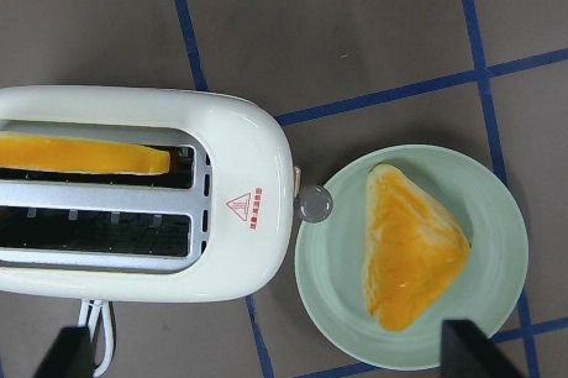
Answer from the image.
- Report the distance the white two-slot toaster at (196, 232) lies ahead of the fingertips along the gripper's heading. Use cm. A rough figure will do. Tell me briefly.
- About 19 cm, forward only.
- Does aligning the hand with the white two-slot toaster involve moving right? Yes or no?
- No.
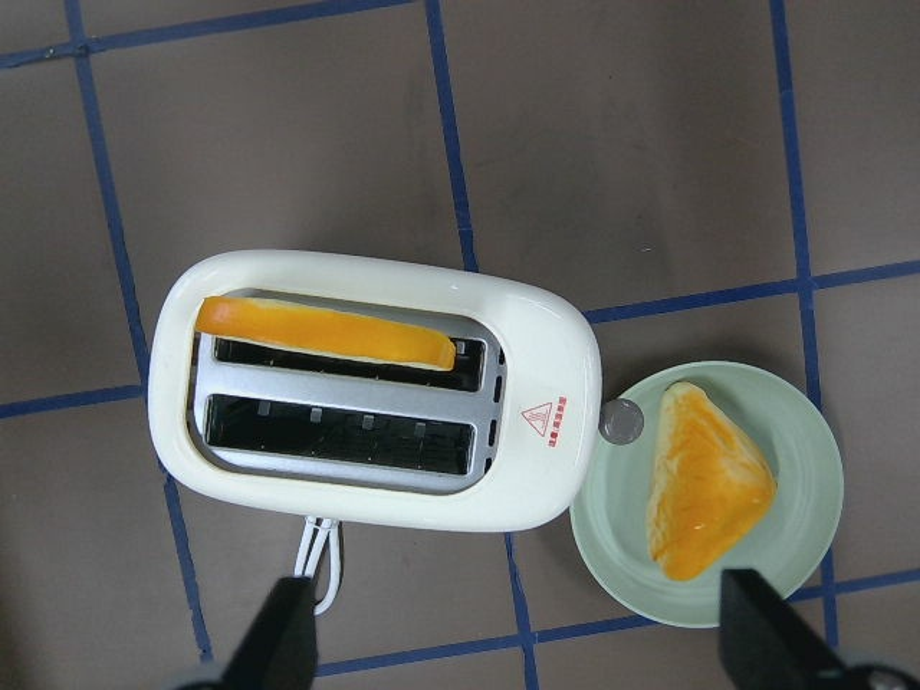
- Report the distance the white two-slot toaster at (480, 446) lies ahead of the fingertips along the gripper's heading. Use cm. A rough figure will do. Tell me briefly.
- About 17 cm, forward only.
